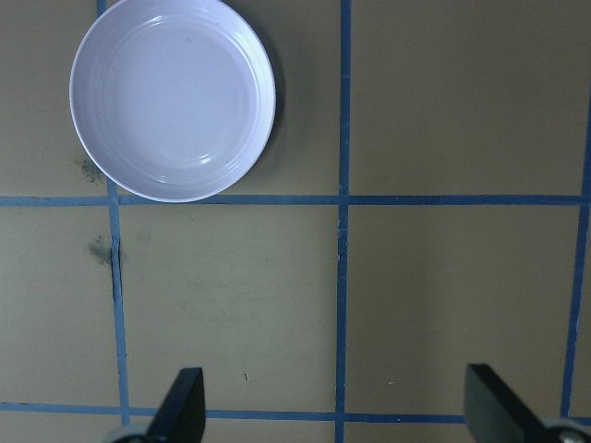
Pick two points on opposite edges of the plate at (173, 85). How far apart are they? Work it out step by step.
Real span: about 19.6 cm
Opposite edges: (70, 101), (274, 101)
Apparent span = 274 - 70 = 204 px
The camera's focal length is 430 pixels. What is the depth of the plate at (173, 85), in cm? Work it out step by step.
Distance from the camera = focal length * real span / apparent span = 430 * 19.6 / 204 = 41.3 cm
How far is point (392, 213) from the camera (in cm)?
43.3
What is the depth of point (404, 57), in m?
0.41
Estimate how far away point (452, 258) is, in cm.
43.7
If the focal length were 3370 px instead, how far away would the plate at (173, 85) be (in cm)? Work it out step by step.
Distance from the camera = focal length * real span / apparent span = 3370 * 19.6 / 204 = 323.8 cm
